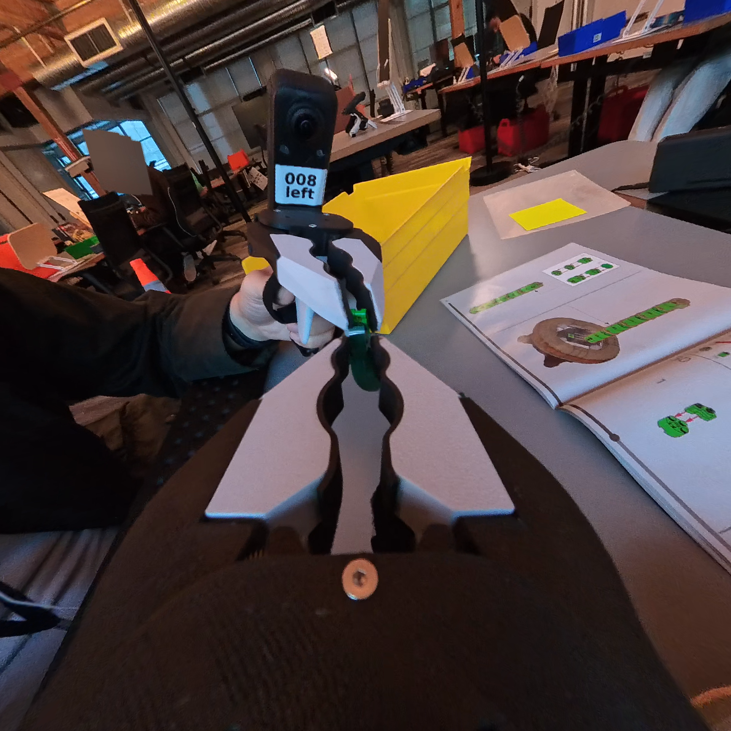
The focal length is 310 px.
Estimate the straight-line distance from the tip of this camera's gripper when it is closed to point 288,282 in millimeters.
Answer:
58

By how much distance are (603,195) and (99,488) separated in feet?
2.38

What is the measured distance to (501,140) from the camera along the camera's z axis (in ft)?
10.45

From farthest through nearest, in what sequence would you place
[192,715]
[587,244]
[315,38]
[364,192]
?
[315,38] > [364,192] > [587,244] > [192,715]

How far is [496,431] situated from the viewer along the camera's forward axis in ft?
0.27

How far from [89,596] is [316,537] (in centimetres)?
16.0

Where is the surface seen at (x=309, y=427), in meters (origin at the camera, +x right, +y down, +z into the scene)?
(-0.015, 0.017, 0.085)

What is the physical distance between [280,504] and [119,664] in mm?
30

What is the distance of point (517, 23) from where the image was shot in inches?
94.57

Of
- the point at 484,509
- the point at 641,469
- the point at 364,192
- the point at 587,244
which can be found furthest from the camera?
the point at 364,192

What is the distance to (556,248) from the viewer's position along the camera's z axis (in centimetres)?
37.9

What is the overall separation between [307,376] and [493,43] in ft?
15.83

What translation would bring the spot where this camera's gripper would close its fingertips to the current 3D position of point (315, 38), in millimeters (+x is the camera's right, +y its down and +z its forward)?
(-774, -5048, 4595)

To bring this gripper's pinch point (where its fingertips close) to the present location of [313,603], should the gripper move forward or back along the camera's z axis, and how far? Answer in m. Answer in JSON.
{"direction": "back", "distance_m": 0.106}

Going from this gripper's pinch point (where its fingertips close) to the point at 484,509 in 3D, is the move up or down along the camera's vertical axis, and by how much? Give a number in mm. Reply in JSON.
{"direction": "down", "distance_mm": 43}

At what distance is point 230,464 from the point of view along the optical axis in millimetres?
75

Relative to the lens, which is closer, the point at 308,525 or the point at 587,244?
the point at 308,525

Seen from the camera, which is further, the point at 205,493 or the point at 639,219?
the point at 639,219

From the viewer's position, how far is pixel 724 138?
13.12 inches

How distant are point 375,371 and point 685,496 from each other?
17.5 cm

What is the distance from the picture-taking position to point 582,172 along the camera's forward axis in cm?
52.5

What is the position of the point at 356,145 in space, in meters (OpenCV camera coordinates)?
(-0.038, -0.989, 1.378)

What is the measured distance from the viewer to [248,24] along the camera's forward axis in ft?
15.60

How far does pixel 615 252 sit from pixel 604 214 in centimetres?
10.6

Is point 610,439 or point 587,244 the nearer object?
point 610,439

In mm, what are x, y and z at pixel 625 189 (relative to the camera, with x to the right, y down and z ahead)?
(365, -247, 430)

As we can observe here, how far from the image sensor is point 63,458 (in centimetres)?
29.9
